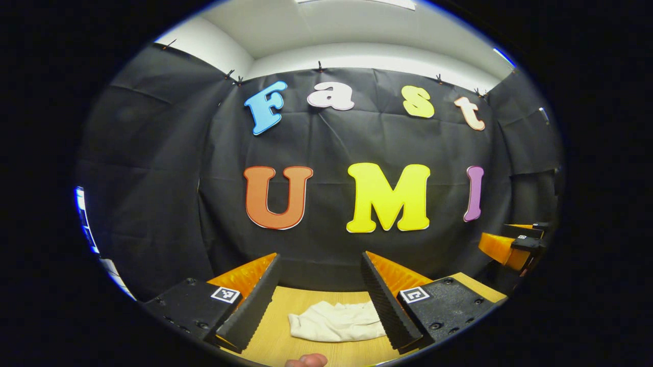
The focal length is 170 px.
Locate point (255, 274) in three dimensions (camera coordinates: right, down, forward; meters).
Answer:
(-0.049, 0.069, 0.090)

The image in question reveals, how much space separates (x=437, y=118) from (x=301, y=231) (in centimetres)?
81.5

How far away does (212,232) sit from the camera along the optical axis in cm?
58.8

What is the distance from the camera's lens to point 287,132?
602 millimetres

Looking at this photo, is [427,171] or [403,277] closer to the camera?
[403,277]

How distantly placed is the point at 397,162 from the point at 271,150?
0.487 meters

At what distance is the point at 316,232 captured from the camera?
0.567 metres

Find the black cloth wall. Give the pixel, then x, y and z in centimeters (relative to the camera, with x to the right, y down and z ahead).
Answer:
[331, 142], at (1.8, -18.9, 58.7)

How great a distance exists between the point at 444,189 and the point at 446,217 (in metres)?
0.132

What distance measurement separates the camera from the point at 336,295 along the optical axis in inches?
21.40

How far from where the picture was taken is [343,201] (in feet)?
1.862

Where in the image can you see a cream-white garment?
(336, 327)

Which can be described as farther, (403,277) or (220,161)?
(220,161)

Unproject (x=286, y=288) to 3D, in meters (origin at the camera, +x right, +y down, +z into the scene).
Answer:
(-0.170, 0.492, 0.564)

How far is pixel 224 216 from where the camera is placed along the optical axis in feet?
1.935

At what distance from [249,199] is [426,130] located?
2.621 ft

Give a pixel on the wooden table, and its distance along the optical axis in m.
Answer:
(285, 300), 0.526 m

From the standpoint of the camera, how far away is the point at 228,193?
1.956 ft

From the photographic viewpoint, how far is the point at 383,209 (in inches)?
21.75
